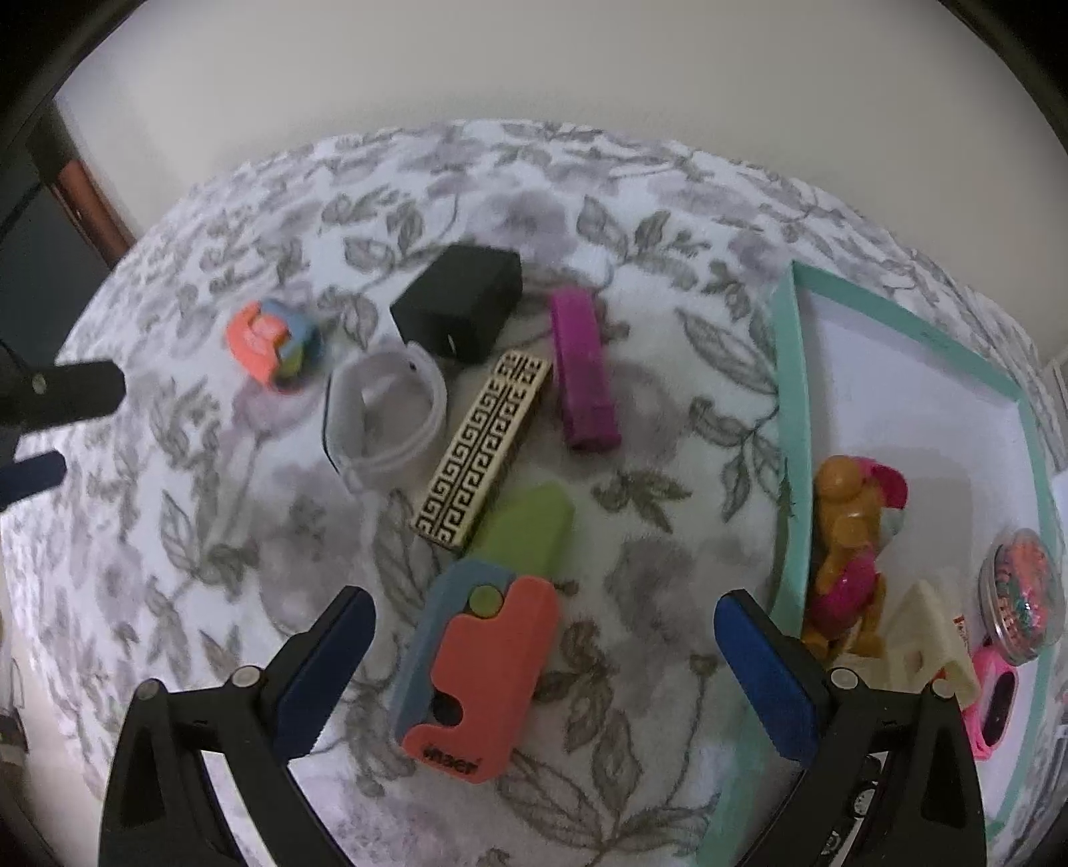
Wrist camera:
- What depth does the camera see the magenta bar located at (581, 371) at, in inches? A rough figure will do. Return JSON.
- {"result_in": 6}
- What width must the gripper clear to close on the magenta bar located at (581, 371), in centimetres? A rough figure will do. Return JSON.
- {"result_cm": 2}
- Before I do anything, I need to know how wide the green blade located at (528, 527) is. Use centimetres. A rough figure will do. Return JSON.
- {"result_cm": 3}
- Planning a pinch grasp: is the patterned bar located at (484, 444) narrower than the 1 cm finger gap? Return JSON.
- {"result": false}
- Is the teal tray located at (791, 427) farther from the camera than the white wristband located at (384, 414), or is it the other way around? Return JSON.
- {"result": "white wristband"}
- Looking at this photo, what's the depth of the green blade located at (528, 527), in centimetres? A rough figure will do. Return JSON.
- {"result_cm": 13}
